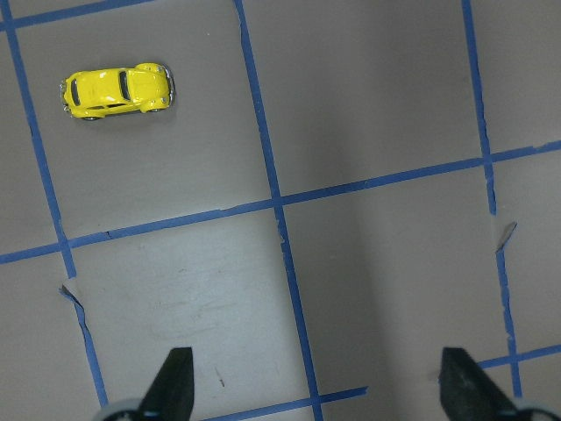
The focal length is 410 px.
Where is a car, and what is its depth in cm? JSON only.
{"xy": [117, 90], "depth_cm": 41.0}
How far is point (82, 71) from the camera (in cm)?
43.5
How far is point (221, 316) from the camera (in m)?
0.466
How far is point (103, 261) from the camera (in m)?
0.455
